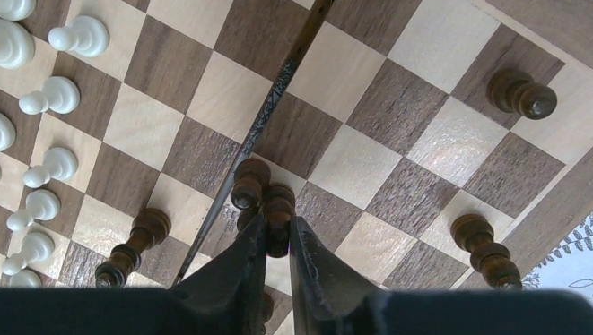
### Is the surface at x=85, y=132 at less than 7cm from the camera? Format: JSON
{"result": false}

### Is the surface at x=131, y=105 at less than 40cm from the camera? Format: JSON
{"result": true}

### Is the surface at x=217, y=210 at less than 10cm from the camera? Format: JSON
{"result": false}

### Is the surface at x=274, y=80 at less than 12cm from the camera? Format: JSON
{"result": false}

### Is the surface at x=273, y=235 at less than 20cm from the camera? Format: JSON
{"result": true}

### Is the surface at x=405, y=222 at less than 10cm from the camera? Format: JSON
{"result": false}

